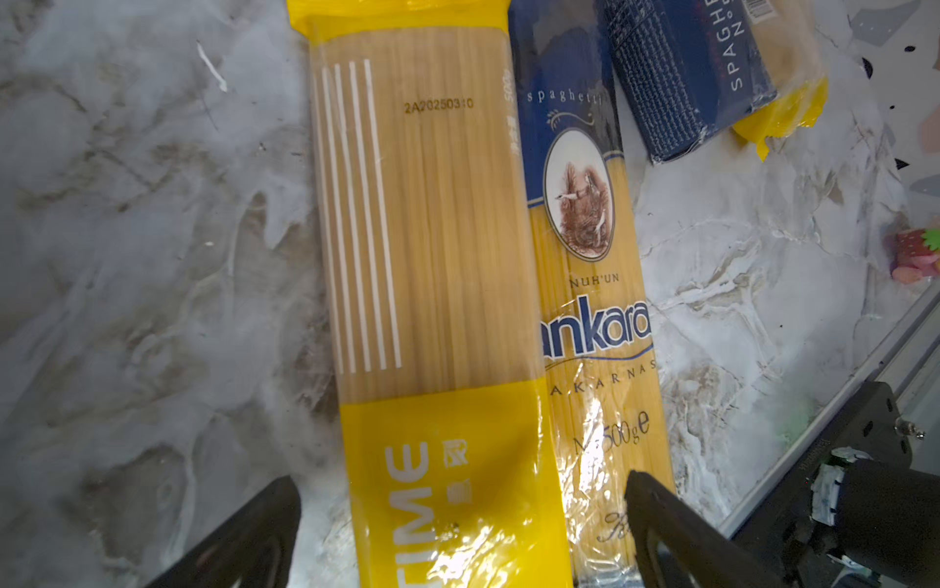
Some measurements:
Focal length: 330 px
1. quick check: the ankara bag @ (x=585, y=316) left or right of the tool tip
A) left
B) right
B) right
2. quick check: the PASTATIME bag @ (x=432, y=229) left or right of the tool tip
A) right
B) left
B) left
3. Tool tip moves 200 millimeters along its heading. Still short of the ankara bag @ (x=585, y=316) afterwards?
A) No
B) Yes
A) No
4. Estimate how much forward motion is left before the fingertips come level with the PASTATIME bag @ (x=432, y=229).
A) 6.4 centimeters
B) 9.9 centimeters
A) 6.4 centimeters
